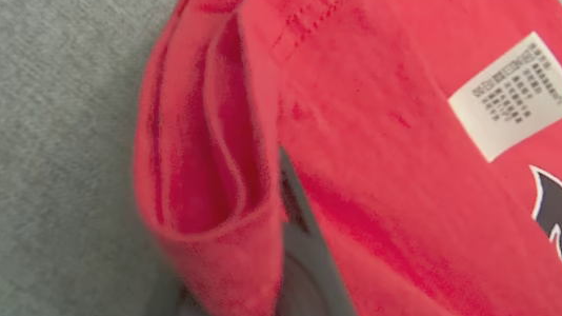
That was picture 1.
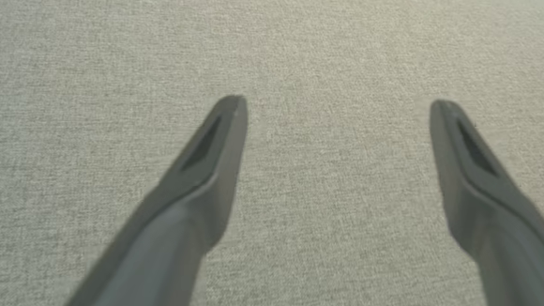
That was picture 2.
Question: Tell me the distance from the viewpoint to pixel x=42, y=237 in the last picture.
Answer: 20.4cm

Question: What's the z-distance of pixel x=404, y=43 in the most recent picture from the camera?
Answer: 34.5cm

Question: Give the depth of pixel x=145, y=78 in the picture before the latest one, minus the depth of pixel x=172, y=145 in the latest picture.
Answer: -13.3cm

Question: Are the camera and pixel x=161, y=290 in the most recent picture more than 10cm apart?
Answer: No

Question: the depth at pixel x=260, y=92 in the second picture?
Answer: 27.9cm

